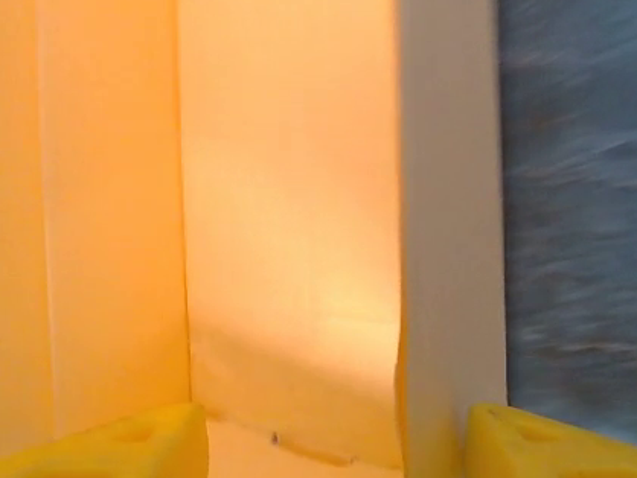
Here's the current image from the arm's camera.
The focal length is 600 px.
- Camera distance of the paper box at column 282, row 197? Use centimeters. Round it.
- 15 cm.
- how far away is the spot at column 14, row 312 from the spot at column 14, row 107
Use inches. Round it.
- 2 in.
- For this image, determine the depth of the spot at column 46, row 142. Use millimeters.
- 140 mm.
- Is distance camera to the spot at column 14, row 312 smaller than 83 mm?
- No.
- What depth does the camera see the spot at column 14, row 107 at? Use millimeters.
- 133 mm.
